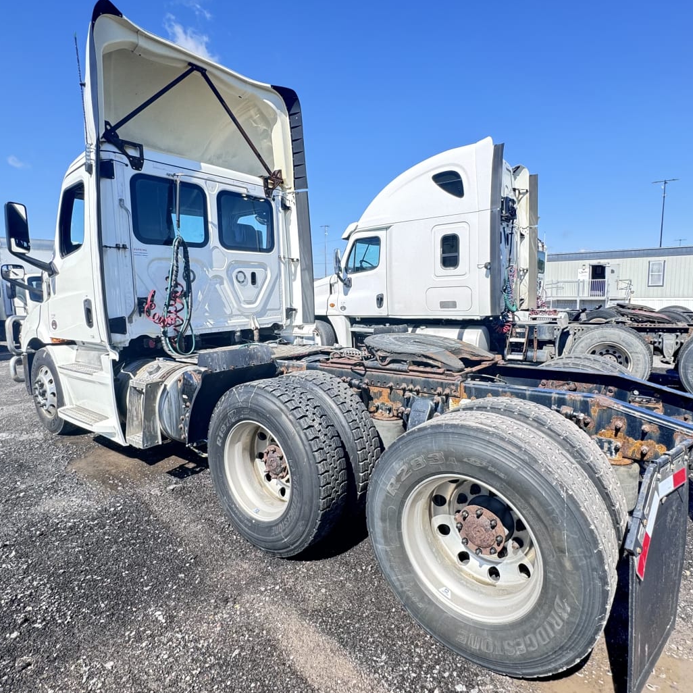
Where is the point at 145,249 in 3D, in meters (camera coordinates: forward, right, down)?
(4.70, -2.06, -1.00)

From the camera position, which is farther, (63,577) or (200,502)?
(200,502)

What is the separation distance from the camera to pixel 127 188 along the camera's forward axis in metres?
4.51

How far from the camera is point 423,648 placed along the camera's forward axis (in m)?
2.39

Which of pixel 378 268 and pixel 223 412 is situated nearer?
pixel 223 412

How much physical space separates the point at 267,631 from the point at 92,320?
353cm

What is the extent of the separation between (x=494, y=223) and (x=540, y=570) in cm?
620

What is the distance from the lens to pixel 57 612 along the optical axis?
2.73 meters

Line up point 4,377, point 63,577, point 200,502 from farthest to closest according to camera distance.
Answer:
point 4,377
point 200,502
point 63,577

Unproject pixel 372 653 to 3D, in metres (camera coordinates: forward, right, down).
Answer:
(2.36, 0.13, 1.57)

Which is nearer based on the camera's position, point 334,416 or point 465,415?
point 465,415

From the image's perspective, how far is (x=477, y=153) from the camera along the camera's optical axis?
7.36 meters

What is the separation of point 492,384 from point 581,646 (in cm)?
143

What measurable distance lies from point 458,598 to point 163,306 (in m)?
3.91

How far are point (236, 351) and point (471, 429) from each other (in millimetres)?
2503

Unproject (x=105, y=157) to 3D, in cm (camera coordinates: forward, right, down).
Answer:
(434, -229, -180)

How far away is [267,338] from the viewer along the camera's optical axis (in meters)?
6.04

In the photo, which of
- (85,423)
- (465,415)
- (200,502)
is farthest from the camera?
(85,423)

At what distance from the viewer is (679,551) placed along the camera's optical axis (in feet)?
7.50

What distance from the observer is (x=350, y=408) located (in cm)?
321

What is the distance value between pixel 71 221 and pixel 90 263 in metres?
0.95

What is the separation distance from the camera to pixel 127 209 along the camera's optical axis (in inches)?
178

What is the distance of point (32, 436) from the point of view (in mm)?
6086
